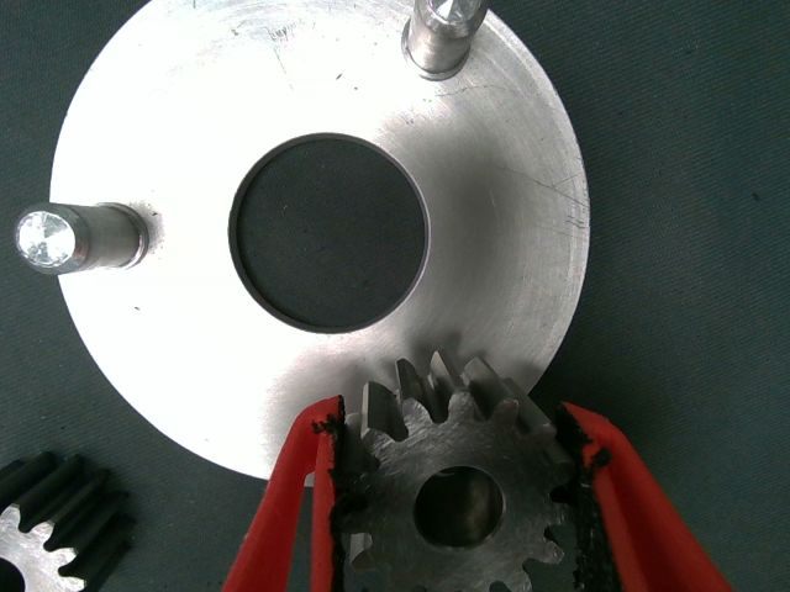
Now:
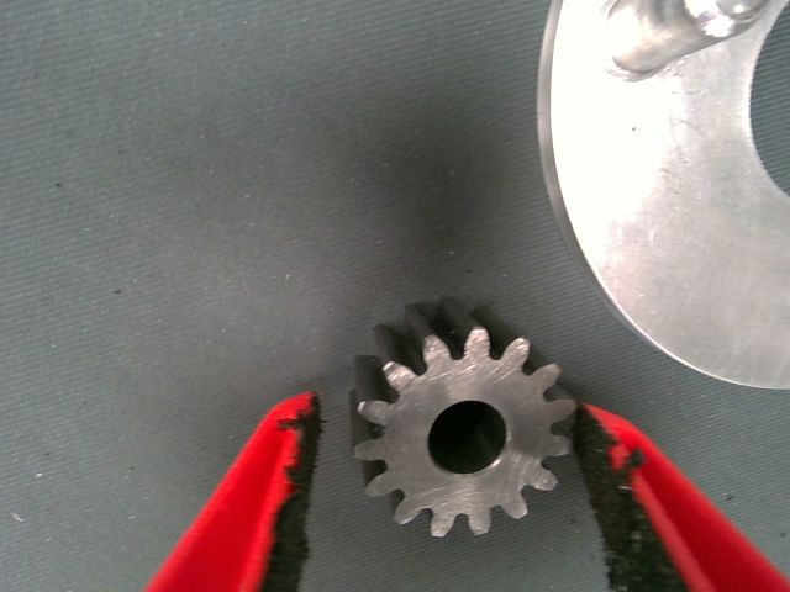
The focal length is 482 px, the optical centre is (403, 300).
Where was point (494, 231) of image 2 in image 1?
[66, 389]
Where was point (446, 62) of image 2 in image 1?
out of view
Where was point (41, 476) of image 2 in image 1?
out of view
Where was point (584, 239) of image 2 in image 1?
[122, 392]
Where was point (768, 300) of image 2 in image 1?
hidden
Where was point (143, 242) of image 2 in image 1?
out of view
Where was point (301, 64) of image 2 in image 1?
out of view
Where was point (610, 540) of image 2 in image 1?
on the gripper
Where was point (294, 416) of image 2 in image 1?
on the gripper
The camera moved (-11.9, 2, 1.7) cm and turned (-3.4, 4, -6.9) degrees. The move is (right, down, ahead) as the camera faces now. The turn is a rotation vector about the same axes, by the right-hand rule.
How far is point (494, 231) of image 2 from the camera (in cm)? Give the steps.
Match in image 1: (66, 389)
Lens distortion: small
Corrected for the turn = (66, 389) rotated by (3.4, -4, 6.9) degrees = (9, 319)
Parallax in x = 9 - 494 = -485 px
Pixels from centre = 9 - 403 = -394 px
Depth = (focal length * move right - pixels from centre * move ahead) / parallax = (482 * (-11.9) - (-394) * 1.7) / (-485) = (-5735.8 - (-669.8)) / (-485) = -5066 / (-485) = 10.4 cm
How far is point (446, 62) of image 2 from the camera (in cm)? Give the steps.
Match in image 1: out of view, so can't triangulate
Estimated depth ≈ 9.4 cm
